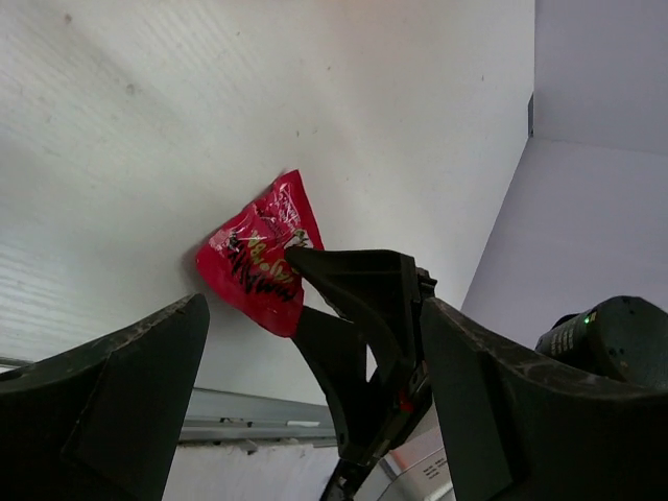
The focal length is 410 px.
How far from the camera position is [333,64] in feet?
0.98

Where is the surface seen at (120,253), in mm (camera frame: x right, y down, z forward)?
(-105, -1, 209)

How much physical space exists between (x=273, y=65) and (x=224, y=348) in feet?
0.63

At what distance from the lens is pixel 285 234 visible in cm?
29.4

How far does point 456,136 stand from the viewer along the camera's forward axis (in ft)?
1.79

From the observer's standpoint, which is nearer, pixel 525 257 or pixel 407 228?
pixel 407 228

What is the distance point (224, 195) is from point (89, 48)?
4.08 inches

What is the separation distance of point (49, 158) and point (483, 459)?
7.54 inches

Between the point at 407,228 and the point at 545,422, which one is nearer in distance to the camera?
the point at 545,422

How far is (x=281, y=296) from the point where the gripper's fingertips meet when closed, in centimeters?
14.0

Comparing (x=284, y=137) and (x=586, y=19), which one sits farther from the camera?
(x=586, y=19)

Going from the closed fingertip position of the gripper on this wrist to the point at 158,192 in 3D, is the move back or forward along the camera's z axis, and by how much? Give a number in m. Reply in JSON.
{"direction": "forward", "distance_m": 0.067}

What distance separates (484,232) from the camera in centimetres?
82.4

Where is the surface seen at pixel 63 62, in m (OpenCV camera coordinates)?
(-0.107, -0.078, 0.165)

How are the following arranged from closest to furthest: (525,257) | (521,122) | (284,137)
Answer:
(284,137)
(521,122)
(525,257)

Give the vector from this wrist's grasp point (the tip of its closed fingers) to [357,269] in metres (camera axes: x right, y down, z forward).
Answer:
(0.026, -0.007, 0.119)

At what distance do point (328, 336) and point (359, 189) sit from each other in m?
0.15

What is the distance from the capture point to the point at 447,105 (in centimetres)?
49.0

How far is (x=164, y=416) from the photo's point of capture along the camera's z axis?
11.0 cm

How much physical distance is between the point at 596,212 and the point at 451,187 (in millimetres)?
474

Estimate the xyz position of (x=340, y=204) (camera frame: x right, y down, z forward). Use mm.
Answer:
(13, -44, 362)

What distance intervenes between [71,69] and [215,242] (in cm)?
11.4

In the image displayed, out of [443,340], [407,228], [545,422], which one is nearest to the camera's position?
[545,422]

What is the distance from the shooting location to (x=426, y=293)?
10.35 inches

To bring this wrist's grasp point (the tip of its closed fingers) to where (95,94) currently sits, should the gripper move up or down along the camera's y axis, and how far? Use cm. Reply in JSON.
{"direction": "up", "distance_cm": 8.7}

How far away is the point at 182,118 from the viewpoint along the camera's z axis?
21.5 cm

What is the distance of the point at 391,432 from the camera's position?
0.746 ft
